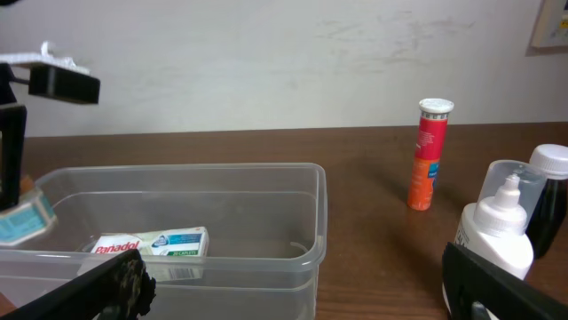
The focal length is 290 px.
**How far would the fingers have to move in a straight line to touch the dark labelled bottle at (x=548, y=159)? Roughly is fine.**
around 28 cm

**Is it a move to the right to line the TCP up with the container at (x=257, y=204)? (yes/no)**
no

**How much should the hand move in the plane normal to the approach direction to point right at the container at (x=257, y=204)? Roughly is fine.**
3 cm left, then 11 cm down

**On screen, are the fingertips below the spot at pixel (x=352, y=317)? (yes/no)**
no

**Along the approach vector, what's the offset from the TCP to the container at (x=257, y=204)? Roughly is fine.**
around 20 cm

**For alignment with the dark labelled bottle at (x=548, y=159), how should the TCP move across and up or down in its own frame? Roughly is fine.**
23 cm right, then 3 cm down

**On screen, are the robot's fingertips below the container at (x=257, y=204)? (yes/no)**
yes

